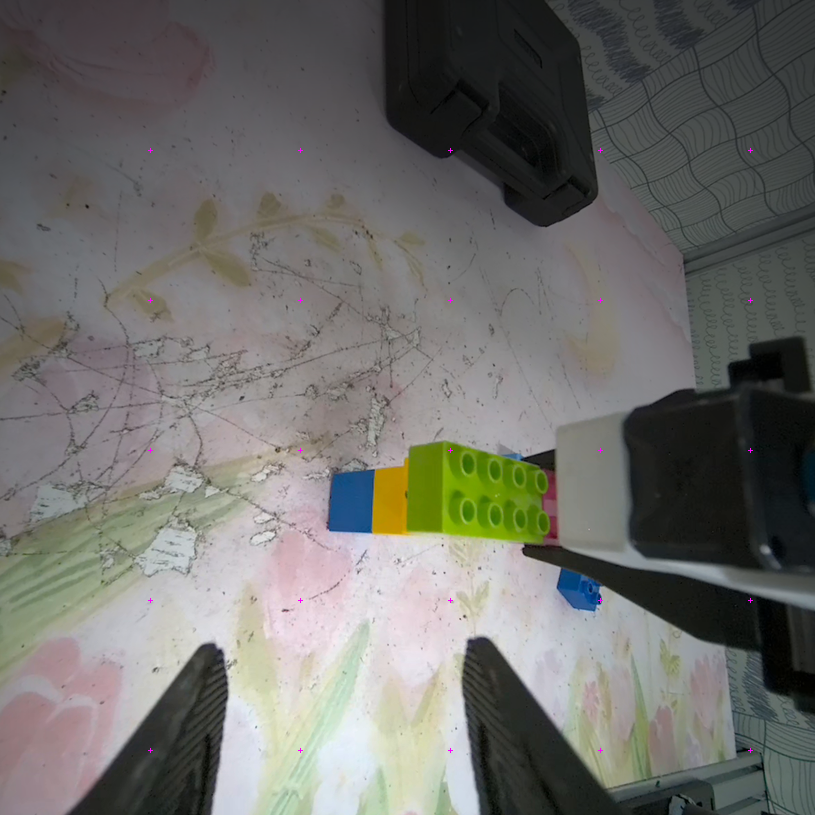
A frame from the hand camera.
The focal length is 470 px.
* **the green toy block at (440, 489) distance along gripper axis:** 78 mm
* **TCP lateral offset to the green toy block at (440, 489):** 35 mm right
